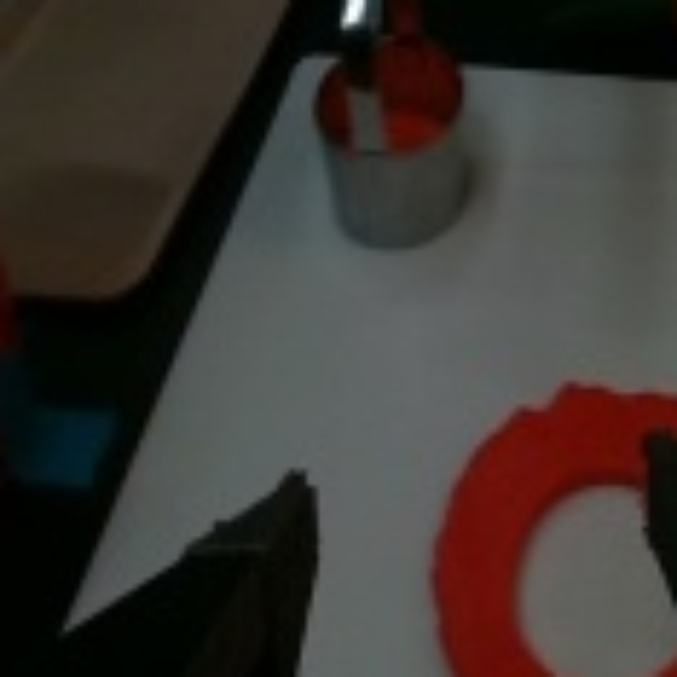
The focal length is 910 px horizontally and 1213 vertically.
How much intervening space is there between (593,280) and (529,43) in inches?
4.25

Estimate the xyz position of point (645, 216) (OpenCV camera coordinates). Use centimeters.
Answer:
(10.9, -3.3, 31.3)

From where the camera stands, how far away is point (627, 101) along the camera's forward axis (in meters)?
0.345

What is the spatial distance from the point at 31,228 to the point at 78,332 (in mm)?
53

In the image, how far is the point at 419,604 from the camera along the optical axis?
258 mm

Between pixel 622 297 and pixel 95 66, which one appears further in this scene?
pixel 95 66

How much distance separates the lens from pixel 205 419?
1.016 feet

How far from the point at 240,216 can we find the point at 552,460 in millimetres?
148

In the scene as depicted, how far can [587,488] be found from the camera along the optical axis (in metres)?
0.265

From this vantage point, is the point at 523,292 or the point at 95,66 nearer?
the point at 523,292

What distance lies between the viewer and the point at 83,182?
38.7 cm

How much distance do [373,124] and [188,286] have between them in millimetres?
85

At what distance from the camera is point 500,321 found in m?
0.304

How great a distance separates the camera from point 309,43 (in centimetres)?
40.7

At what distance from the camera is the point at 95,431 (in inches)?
12.54

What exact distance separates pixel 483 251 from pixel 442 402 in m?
0.052

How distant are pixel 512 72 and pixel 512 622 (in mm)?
189

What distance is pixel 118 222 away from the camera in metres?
0.369

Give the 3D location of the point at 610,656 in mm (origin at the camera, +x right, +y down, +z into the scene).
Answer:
(73, 65, 237)

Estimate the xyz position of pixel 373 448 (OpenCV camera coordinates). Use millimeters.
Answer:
(11, 26, 289)
